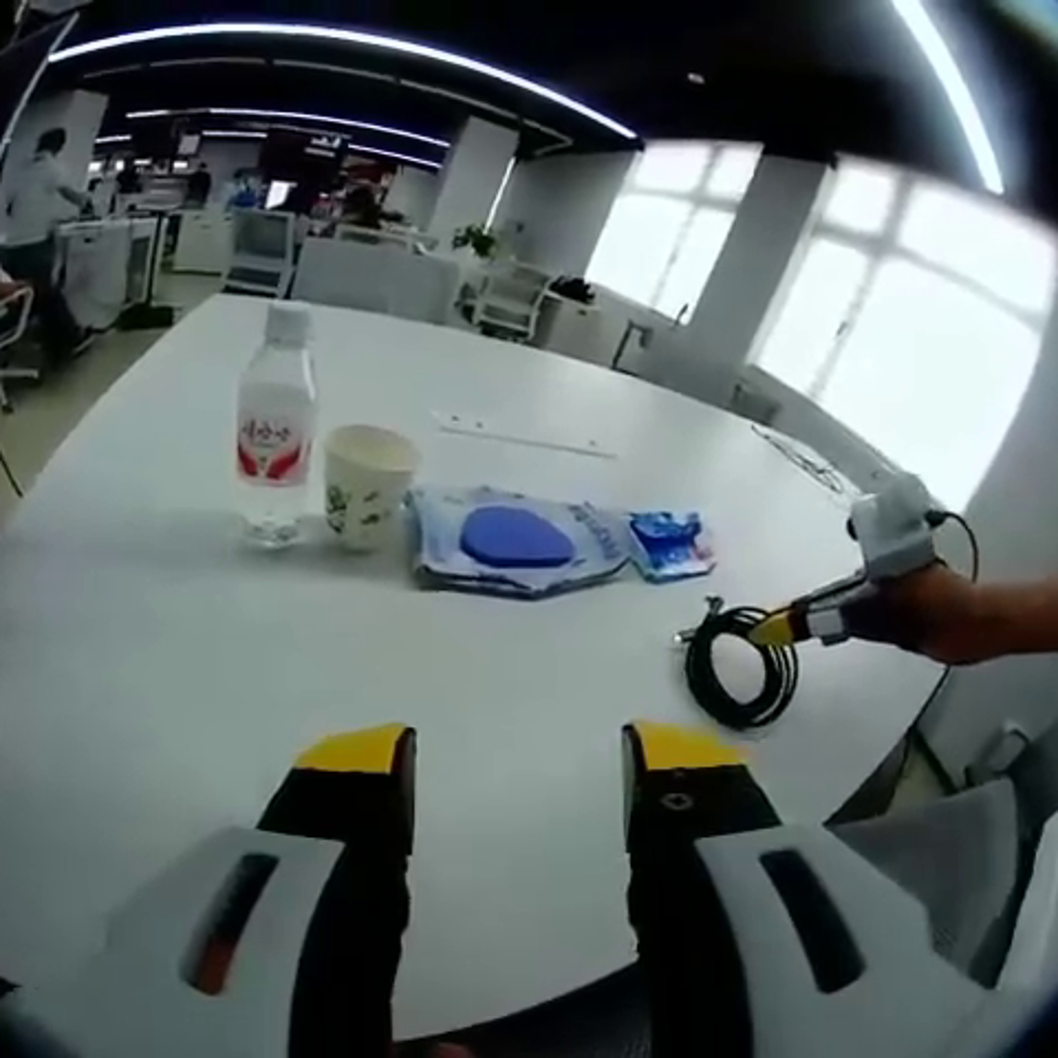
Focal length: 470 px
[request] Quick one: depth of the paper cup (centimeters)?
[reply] Around 30.3 cm.
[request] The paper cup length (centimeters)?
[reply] Around 9.5 cm.
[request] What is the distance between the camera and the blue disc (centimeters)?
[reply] Around 41.0 cm.
